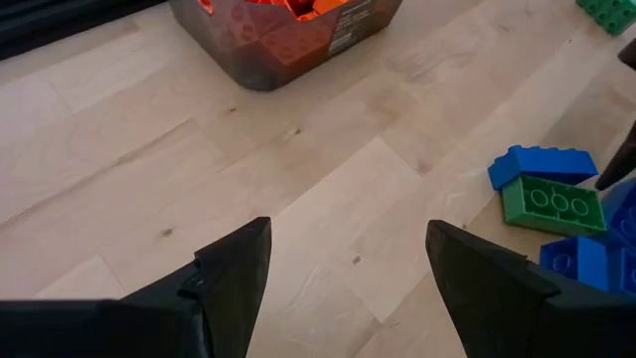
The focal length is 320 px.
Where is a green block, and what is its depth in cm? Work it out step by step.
Pixel: (553, 207)
Edge pixels: (549, 231), (559, 183)
Apparent size = √((559 − 549)² + (231 − 183)²) = 49 px
Physical size ≈ 3.7 cm
Depth = focal length × physical size ÷ apparent size = 320 × 3.7 ÷ 49 = 24.2 cm
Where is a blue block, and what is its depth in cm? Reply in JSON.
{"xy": [563, 165], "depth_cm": 23.5}
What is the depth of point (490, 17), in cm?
35.1
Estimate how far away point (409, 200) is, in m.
0.24
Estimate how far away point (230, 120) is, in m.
0.24
